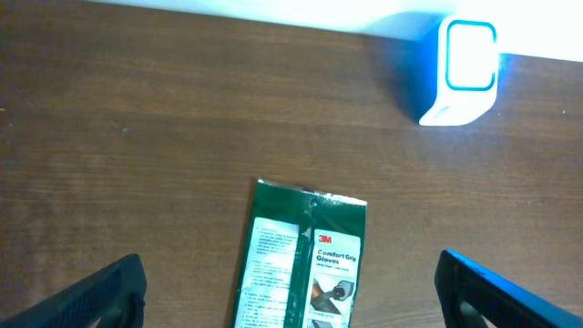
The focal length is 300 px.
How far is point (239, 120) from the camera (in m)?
0.370
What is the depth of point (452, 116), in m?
0.398
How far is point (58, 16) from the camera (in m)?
0.358
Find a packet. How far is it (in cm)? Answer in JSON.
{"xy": [302, 254], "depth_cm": 33.9}
